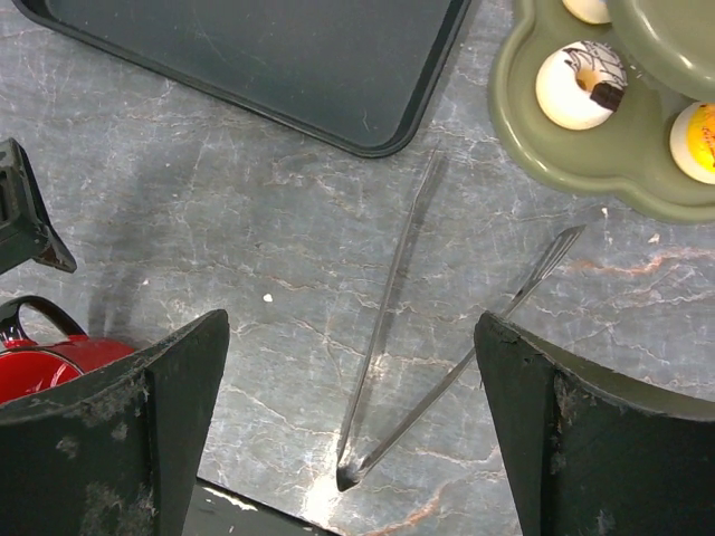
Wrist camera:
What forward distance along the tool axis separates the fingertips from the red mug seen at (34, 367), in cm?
About 4.8 centimetres along the axis.
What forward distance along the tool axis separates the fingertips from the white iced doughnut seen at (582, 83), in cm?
About 24.8 centimetres along the axis.
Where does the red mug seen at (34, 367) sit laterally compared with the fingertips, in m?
Looks like 0.202 metres left.
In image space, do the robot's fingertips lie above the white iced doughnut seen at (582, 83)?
No.
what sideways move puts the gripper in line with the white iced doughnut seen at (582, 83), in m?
Roughly 0.184 metres right.
